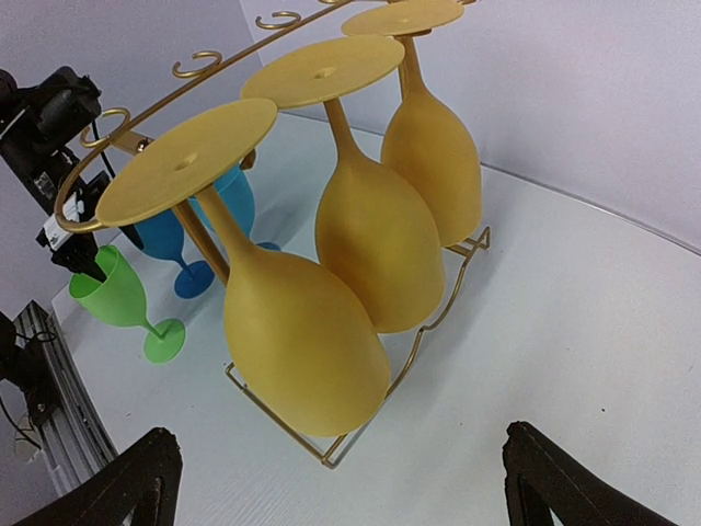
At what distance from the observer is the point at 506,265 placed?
0.462 m

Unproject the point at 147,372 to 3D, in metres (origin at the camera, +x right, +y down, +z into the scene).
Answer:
(-0.280, 0.155, 0.476)

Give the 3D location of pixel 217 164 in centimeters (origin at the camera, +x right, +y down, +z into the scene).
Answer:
(-3.8, -3.0, 10.8)

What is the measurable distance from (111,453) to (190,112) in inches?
26.72

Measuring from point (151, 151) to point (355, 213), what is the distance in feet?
0.345

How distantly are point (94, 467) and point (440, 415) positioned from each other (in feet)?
1.490

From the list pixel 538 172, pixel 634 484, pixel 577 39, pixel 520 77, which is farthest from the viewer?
pixel 538 172

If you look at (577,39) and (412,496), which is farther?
(577,39)

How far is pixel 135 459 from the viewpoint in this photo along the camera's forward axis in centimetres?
7.1

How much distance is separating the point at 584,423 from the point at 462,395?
0.458ft

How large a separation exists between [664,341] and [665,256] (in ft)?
0.466

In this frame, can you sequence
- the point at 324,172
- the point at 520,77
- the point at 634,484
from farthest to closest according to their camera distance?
the point at 324,172, the point at 520,77, the point at 634,484

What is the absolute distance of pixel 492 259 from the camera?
47.3cm

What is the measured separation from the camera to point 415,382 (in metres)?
0.393

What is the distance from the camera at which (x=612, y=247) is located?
0.435 meters

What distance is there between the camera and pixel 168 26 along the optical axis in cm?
60.6

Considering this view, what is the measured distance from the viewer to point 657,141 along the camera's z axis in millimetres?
370

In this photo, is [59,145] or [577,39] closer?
[59,145]

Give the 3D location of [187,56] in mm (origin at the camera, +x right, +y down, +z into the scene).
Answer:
(-329, -439, 670)

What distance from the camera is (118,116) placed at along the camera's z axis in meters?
0.618

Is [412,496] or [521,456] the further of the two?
[412,496]

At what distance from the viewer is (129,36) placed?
556 mm

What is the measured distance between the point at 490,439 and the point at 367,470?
128mm
